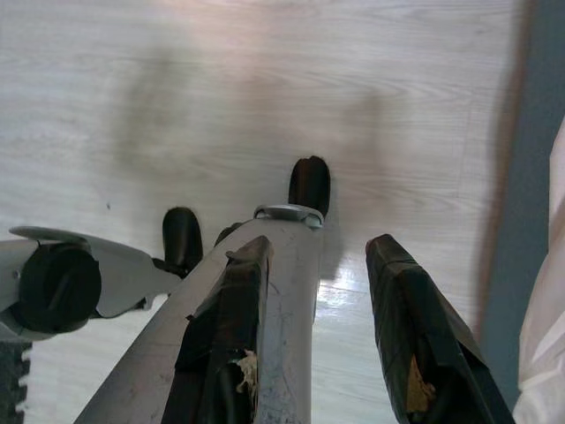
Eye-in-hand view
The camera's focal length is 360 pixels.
Question: Estimate the camera's range to the point at [425, 275].
Answer: 3.1 inches.

Question: The point at [505, 41] — depth?
Answer: 22.2 inches.

Question: Would the point at [79, 184] be more than 62 inches from the camera in this shot? Reply YES or NO.
Answer: NO.

Question: What's the z-distance of the point at [169, 160] from the camera?
Answer: 25.6 inches.

